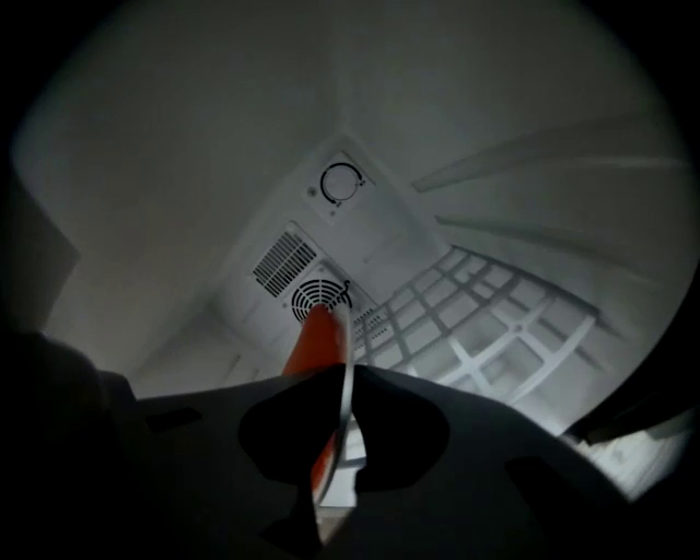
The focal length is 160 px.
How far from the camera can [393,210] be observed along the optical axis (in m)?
0.177

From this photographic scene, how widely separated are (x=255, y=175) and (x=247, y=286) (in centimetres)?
14.3

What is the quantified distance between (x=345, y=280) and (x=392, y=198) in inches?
4.37

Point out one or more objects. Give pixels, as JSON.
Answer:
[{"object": "plate", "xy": [348, 377]}]

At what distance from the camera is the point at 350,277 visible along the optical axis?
0.204 m

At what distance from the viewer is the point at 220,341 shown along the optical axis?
0.740 ft

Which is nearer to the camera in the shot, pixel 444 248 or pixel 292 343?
pixel 444 248

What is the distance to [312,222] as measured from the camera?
0.183m

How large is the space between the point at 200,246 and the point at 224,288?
83 mm

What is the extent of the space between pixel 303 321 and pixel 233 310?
117 millimetres

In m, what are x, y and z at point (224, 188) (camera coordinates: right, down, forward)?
(-0.119, -0.086, 0.123)

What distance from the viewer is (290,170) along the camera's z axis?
0.523 ft

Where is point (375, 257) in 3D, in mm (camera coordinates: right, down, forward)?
(30, -26, 197)

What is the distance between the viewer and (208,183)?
10.5 centimetres

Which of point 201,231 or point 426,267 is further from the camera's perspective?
point 426,267

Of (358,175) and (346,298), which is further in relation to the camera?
(346,298)

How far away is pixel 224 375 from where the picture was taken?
0.200 metres

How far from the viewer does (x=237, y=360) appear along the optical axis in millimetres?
232
